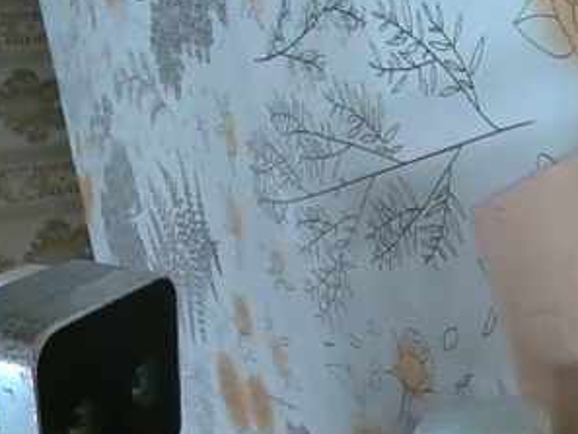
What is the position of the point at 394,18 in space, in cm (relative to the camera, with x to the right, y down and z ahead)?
(2.4, -4.5, 17.8)

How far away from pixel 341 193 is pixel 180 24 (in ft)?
0.484

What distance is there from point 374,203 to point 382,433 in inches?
2.76

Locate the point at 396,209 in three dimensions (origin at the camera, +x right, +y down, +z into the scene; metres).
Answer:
(0.027, -0.002, 0.191)

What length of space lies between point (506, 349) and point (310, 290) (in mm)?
103

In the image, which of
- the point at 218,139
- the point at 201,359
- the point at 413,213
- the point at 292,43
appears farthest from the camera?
the point at 201,359

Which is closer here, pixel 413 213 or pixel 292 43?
pixel 413 213

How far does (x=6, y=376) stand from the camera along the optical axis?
4.82 inches

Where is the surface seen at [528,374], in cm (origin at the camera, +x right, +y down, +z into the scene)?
(4.9, 3.2, 14.8)

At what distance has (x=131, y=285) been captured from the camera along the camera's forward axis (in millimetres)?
146

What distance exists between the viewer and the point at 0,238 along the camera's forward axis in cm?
74.2

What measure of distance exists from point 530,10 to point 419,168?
51mm

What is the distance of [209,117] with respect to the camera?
319 mm

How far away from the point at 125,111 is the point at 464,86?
0.333m

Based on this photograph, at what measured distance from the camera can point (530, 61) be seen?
13.7 centimetres

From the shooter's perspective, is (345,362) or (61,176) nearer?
(345,362)

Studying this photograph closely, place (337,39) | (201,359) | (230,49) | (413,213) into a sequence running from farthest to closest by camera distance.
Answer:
(201,359) > (230,49) > (337,39) > (413,213)

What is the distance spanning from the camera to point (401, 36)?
6.93 inches

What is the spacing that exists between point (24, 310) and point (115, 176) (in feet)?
1.324

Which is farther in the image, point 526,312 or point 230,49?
point 230,49

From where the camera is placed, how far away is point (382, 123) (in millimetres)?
191

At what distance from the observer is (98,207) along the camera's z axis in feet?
2.038

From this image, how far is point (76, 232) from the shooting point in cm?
76.6
